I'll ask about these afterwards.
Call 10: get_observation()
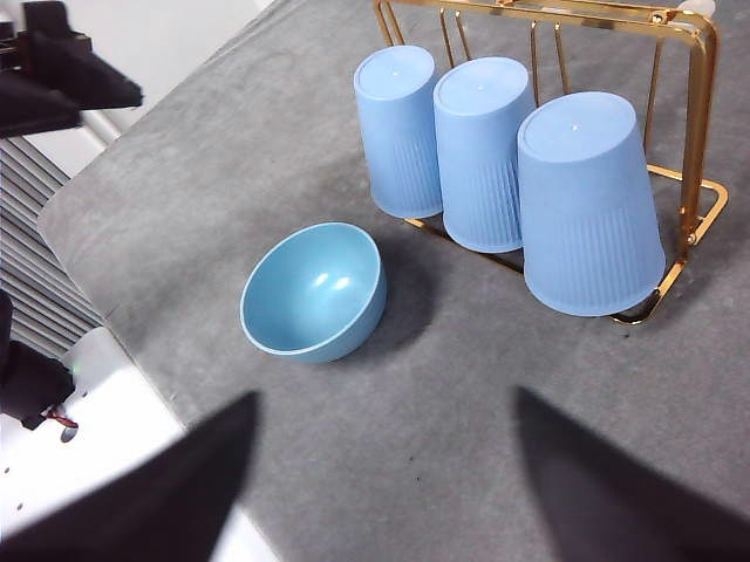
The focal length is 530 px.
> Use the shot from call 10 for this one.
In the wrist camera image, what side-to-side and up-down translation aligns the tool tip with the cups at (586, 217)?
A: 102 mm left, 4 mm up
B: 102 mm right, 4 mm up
B
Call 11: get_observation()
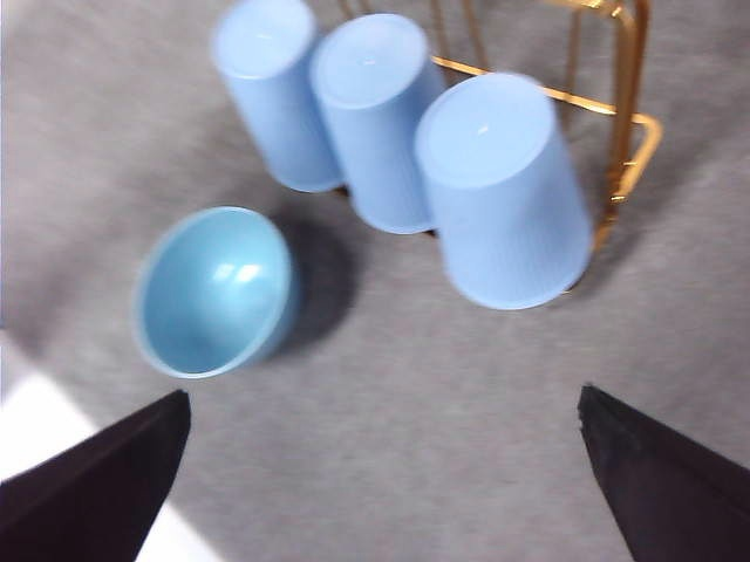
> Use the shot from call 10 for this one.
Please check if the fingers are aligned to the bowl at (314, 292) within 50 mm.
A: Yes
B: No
B
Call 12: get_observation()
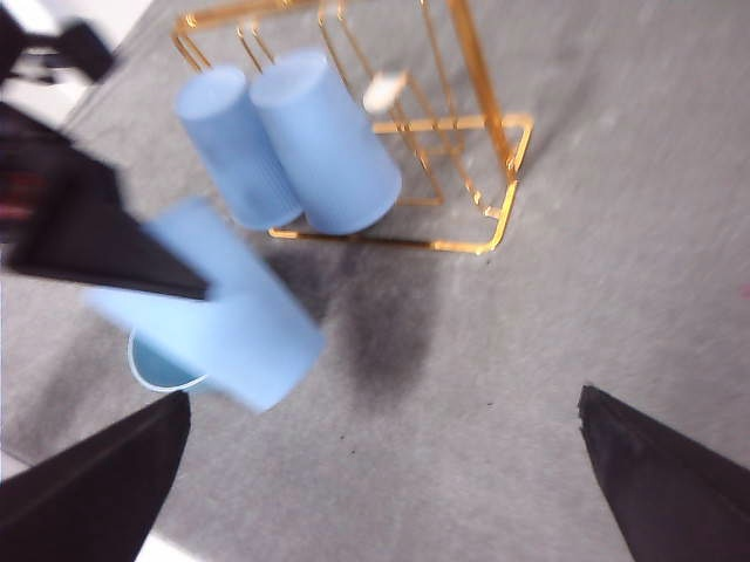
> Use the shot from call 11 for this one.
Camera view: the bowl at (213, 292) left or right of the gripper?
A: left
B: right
A
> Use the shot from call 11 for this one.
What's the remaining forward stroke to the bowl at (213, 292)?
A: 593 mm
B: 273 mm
B
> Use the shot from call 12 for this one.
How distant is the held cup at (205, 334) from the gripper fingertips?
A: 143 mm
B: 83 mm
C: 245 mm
A
